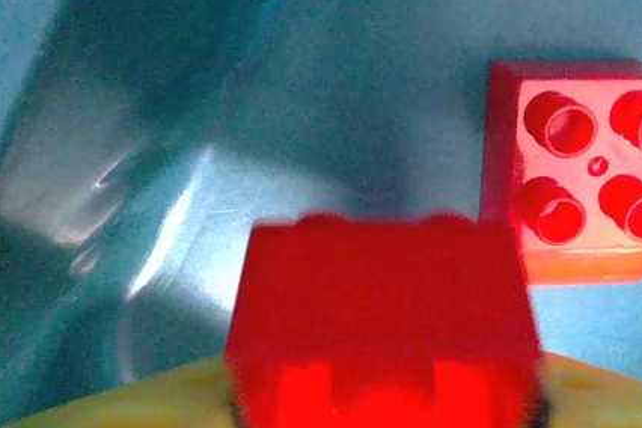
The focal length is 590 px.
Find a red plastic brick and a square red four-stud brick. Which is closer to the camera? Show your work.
Red plastic brick: at (380, 317), depth ≈ 7.0 cm
Square red four-stud brick: at (593, 172), depth ≈ 10.4 cm
Compare the depths: 7.0 < 10.4
Answer: red plastic brick
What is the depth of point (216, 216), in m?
0.121
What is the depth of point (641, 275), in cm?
11.1
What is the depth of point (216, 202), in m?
0.121
